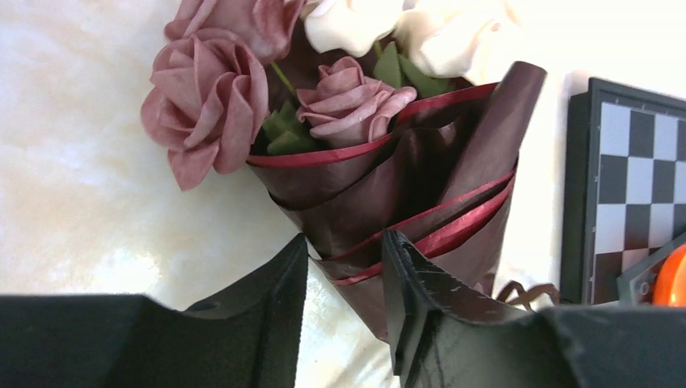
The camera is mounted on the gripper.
If only the right half of the picture were kept, would the chessboard at [624, 171] be cropped out? No
Which side of the image centre is crowded by the chessboard at [624, 171], right or left? Right
